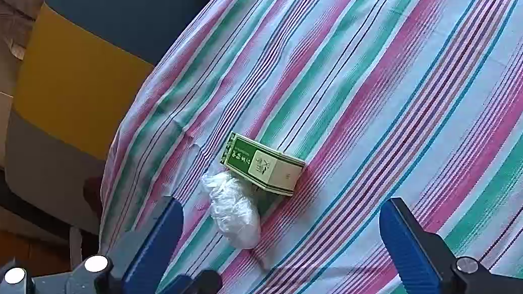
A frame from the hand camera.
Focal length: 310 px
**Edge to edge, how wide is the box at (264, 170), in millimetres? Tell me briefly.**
A gripper closing on the box at (264, 170) needs an opening of about 31 mm.

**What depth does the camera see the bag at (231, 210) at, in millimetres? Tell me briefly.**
Seen from the camera, the bag at (231, 210) lies at a depth of 239 mm.

